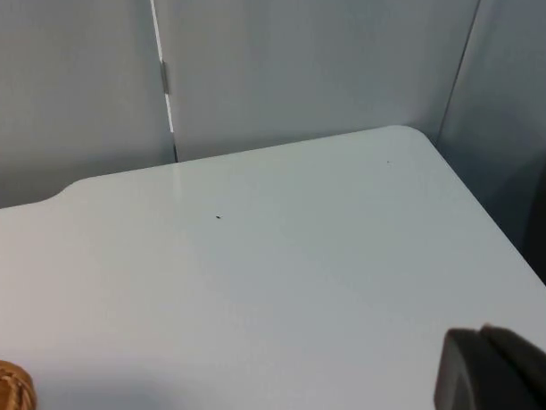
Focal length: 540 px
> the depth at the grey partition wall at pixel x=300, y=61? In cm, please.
71.0
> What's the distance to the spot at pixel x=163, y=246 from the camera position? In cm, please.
63.7
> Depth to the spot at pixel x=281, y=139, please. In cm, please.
79.5
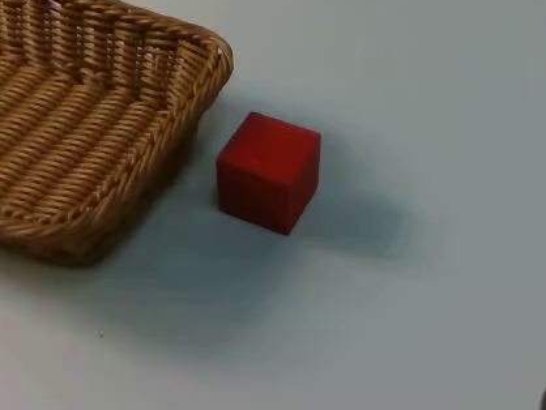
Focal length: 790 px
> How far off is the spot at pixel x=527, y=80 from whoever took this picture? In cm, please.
61.0
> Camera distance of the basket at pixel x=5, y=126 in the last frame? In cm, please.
56.5
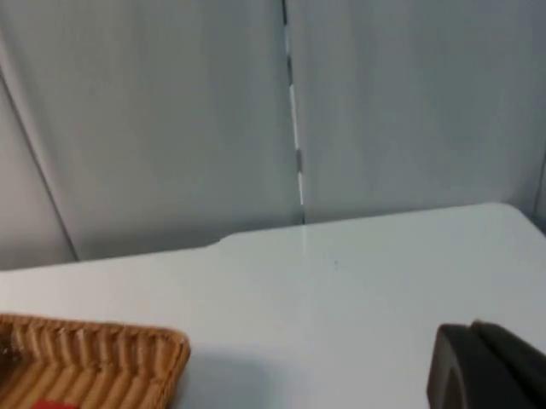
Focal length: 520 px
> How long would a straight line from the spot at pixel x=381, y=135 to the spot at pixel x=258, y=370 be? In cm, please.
41.7
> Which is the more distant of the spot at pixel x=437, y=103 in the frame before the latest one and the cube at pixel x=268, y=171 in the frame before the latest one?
spot at pixel x=437, y=103 in the frame before the latest one
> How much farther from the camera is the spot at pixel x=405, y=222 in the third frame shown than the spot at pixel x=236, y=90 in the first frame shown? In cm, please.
15.0
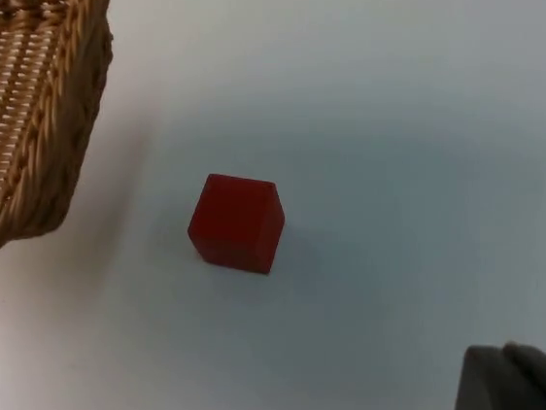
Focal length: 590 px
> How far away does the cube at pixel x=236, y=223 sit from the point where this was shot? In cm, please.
39.3
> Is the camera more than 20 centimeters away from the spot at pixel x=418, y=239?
yep
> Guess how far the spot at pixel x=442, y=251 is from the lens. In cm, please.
40.8
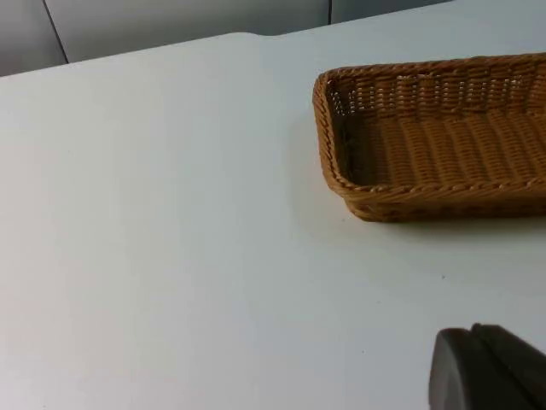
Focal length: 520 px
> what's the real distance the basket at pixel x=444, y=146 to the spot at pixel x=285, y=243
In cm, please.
21.8
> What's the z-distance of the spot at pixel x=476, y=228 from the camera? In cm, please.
50.7
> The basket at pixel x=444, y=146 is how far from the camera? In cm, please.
58.3
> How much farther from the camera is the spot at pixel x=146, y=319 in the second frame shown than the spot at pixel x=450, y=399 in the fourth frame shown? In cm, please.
10.7
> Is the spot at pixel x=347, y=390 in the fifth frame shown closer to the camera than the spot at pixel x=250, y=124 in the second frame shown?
yep
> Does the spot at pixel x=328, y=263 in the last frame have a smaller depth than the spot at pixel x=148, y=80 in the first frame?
yep
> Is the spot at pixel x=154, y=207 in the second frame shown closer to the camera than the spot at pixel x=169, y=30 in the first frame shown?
yep
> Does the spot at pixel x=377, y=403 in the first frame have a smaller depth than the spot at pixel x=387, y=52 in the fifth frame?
yep
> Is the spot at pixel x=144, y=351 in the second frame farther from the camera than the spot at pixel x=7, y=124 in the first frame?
nope
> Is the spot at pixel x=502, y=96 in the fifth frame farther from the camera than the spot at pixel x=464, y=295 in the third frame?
nope
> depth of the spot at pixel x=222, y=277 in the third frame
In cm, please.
78.6
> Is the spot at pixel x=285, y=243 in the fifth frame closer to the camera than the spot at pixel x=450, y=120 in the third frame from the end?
yep
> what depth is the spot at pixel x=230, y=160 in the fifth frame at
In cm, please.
59.7
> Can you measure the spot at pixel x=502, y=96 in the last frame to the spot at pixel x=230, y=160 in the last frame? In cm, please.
32.1
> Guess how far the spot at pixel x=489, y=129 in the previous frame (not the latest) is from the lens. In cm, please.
45.5
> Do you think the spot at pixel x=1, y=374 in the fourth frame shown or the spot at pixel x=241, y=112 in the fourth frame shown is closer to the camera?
spot at pixel x=1, y=374 in the fourth frame shown
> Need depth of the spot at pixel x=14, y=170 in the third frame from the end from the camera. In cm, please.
84.6
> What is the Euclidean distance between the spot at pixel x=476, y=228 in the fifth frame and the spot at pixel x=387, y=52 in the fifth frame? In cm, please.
31.9
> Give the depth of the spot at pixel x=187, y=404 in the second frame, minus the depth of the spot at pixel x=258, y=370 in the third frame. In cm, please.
-20.4
